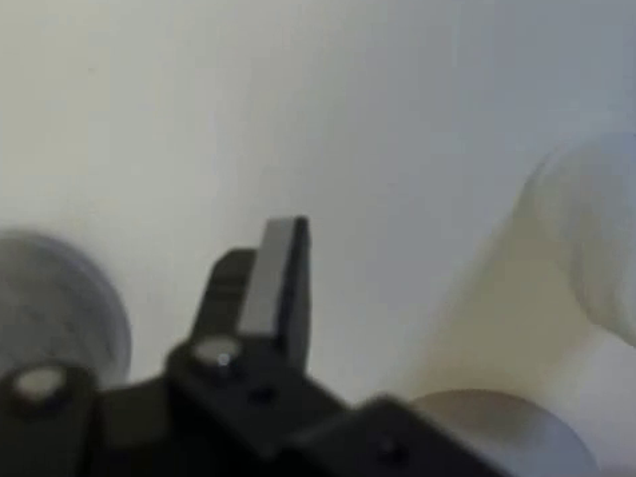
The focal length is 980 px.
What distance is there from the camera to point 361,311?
286 millimetres

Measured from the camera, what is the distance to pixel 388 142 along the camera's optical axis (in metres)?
0.268

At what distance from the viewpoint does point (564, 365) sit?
0.281m

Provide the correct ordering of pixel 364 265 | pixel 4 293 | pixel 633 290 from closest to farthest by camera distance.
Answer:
pixel 633 290, pixel 4 293, pixel 364 265

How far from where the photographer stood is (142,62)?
0.894 ft

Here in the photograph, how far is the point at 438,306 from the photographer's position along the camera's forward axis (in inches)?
11.07

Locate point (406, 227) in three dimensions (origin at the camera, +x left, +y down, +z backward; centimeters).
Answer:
(-2.5, -0.3, -27.5)

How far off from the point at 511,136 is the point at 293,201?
0.064 m

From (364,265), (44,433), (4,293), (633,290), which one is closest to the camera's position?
(44,433)

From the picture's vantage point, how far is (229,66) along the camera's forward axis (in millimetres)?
268

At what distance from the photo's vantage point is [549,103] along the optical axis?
0.842 feet

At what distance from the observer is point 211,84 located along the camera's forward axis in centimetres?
27.1

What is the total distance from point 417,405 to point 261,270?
159mm

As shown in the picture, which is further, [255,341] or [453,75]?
[453,75]

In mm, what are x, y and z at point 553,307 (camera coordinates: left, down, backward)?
(-67, 20, -275)

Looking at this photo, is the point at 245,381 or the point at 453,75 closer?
the point at 245,381

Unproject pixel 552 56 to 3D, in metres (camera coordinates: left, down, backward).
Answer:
(-0.062, -0.048, -0.252)

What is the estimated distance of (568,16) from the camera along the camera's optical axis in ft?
0.815

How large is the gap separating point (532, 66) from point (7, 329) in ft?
0.483

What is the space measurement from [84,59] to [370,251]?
0.096 metres

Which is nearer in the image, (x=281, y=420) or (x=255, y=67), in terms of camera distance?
(x=281, y=420)

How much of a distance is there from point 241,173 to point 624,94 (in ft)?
0.353

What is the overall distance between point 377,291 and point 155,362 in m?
0.072
